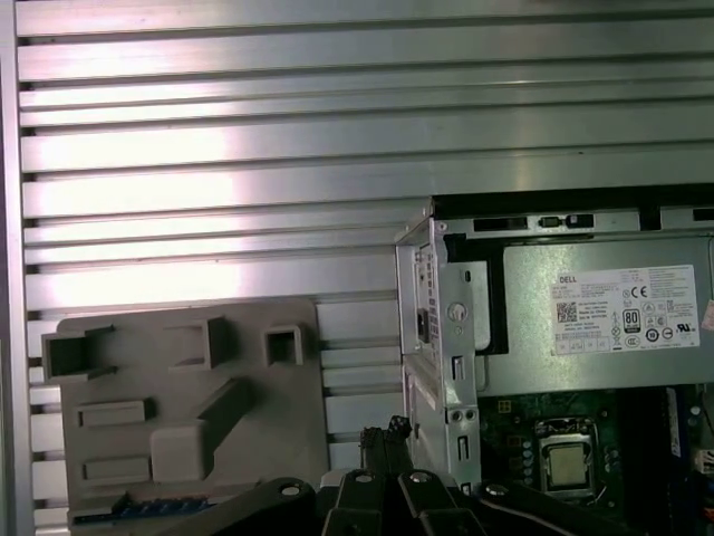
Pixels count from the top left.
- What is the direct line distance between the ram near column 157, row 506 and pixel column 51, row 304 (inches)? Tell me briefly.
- Estimated: 8 inches.
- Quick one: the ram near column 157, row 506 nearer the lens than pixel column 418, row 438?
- No
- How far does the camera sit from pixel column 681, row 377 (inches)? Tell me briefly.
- That's 9 inches.
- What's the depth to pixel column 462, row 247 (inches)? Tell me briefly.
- 8 inches.
